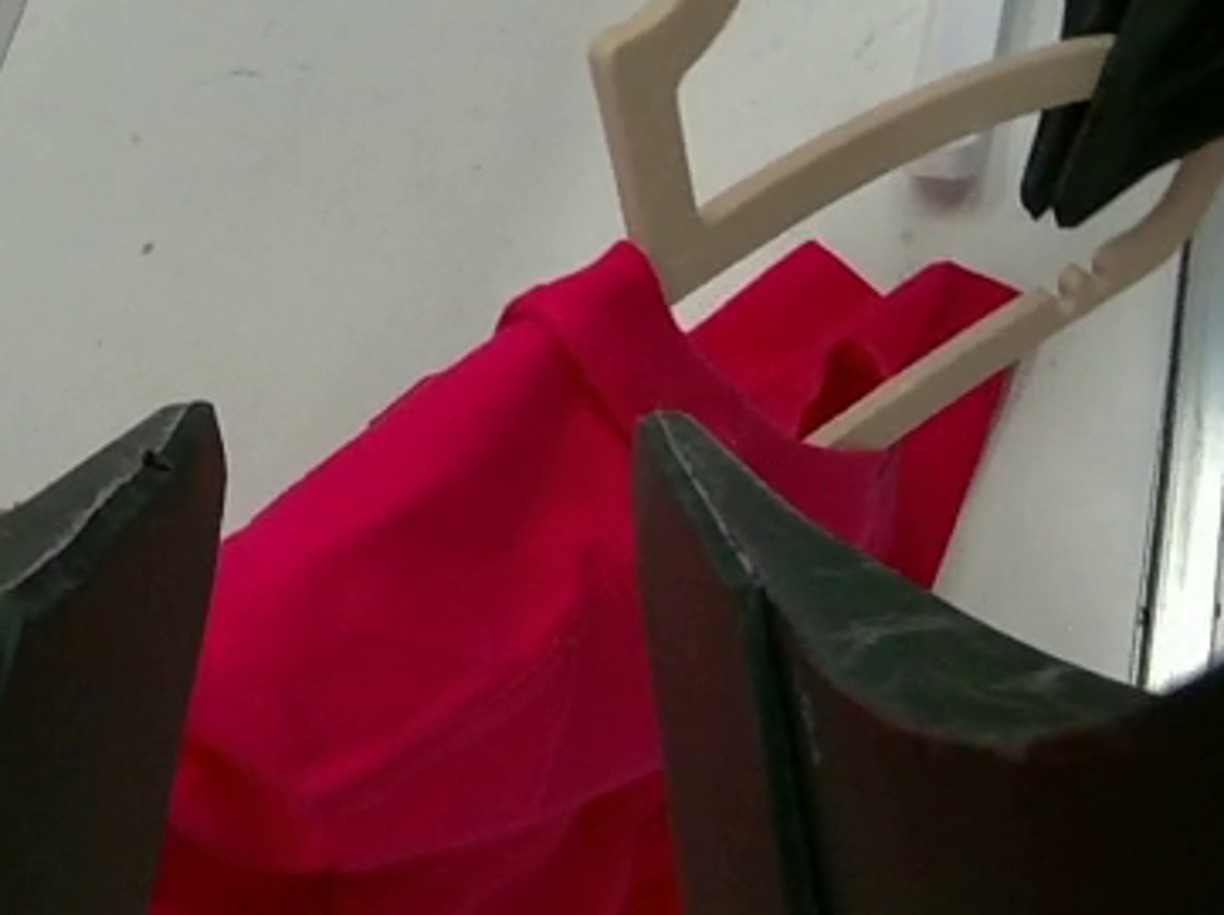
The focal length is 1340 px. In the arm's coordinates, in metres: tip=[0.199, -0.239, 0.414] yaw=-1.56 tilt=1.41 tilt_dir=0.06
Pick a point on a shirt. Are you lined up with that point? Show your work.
Shirt: pixel (391, 723)
Where the gripper would land if lowered vertically: (773, 854)
Offset right in the picture: about -0.041 m
Offset up in the picture: about -0.008 m, ignoring height (the point only appears above the landing spot because of the viewpoint)
Picture right, in the arm's axes = (cos(yaw), sin(yaw)) = (cos(-1.56), sin(-1.56)) = (0.011, -1.000)
Picture up, in the arm's axes = (-sin(yaw), cos(yaw)) = (1.000, 0.011)
Move = offset right * picture right + offset up * picture up = -0.041 * (0.011, -1.000) + (-0.008) * (1.000, 0.011) = (-0.008, 0.041) m
New position = tip + move = (0.199, -0.239) + (-0.008, 0.041) = (0.191, -0.198) m
Distance to move = sqrt((-0.008)^2 + 0.041^2) = 0.042 m
Lined up (within 0.02 m)? 0.042 >= 0.02, so no
